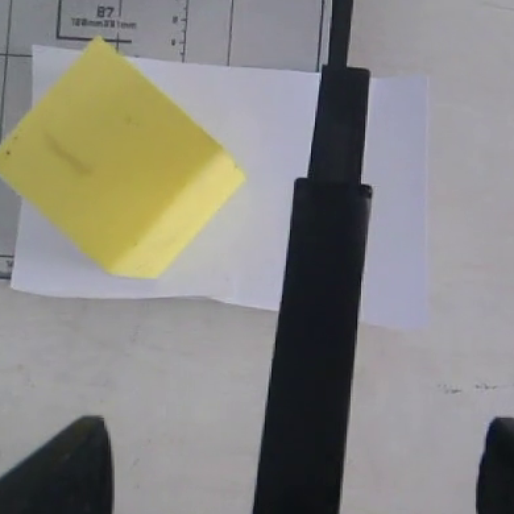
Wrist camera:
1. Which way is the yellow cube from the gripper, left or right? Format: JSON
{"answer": "left"}
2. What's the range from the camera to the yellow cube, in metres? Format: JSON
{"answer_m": 0.227}
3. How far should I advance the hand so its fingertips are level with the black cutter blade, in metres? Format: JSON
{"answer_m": 0.024}
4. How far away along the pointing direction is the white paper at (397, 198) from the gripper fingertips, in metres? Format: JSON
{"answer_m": 0.172}
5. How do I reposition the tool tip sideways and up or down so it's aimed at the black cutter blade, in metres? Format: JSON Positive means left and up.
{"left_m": -0.005, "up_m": 0.000}
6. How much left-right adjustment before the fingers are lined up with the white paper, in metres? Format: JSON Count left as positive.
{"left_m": -0.044}
